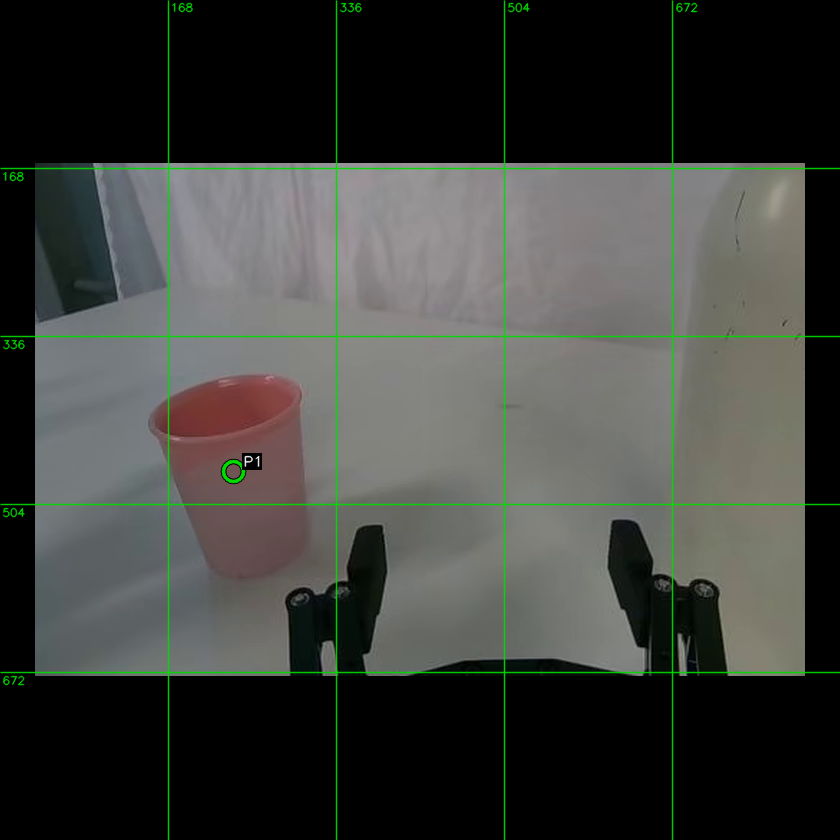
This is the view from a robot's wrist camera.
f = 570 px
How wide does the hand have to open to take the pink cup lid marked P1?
57 millimetres.
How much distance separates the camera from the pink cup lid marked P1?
249 millimetres.
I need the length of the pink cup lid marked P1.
100 millimetres.
